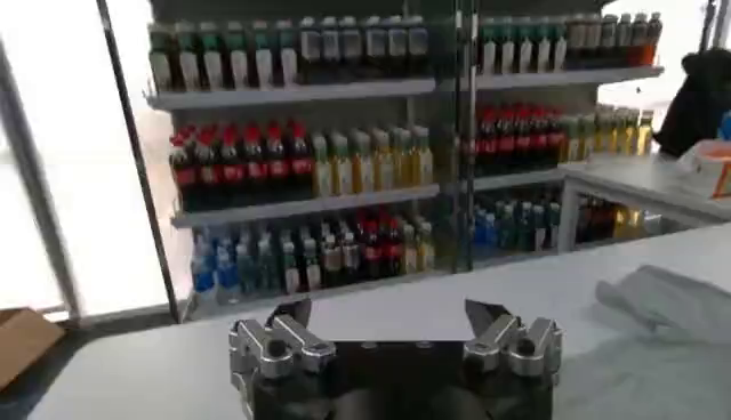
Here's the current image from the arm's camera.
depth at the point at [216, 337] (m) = 0.46
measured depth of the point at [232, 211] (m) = 1.18
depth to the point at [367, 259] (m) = 1.37
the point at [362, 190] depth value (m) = 1.30
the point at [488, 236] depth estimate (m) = 1.45
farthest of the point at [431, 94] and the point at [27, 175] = point at [27, 175]
